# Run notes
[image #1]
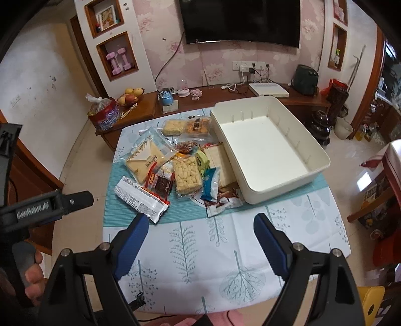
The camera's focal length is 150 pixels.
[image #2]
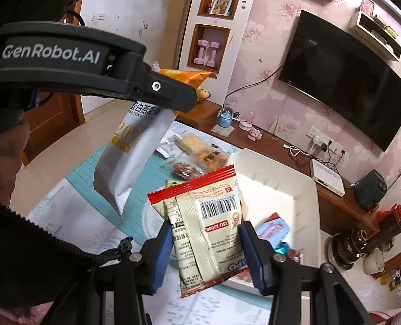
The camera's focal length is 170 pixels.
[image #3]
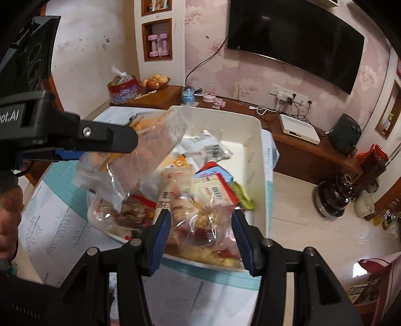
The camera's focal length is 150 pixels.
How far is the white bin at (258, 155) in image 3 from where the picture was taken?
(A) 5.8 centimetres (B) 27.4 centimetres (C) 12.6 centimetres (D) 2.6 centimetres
(B) 27.4 centimetres

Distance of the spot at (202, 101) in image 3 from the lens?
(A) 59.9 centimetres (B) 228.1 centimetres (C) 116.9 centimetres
(C) 116.9 centimetres

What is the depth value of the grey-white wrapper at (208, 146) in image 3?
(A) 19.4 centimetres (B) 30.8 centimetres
(B) 30.8 centimetres

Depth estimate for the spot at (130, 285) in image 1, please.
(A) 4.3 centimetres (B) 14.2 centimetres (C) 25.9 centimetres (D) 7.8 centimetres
(C) 25.9 centimetres

